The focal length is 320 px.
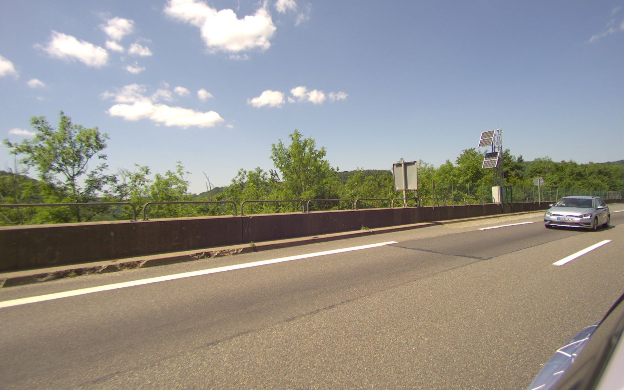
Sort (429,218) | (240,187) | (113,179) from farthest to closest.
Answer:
(240,187) → (113,179) → (429,218)

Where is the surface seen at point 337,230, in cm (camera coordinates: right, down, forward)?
(104, 130, 1121)

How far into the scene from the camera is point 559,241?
33.3ft

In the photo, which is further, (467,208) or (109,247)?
(467,208)

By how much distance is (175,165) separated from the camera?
14.4m

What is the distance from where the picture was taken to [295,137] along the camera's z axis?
55.8ft

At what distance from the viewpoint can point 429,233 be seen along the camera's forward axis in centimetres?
1177

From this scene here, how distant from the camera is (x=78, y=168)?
57.9 ft

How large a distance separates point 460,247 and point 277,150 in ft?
36.3

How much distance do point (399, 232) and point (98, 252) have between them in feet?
30.4

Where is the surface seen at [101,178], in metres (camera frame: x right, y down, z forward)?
(-11.73, -0.69, 18.32)

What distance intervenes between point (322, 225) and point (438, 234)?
4.23 m

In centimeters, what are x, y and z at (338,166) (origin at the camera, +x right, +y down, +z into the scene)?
(267, -211, 2825)

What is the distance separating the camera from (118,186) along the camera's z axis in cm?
1762

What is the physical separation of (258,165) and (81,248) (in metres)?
23.4

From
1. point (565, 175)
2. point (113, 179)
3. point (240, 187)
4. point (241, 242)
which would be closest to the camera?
point (241, 242)

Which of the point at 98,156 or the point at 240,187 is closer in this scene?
the point at 98,156

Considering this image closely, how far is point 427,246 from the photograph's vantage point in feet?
29.3

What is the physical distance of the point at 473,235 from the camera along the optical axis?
1131cm

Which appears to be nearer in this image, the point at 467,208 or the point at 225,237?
the point at 225,237

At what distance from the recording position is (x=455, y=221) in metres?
15.9

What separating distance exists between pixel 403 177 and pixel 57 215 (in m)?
16.2

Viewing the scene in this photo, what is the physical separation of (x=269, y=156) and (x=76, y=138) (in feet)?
33.5
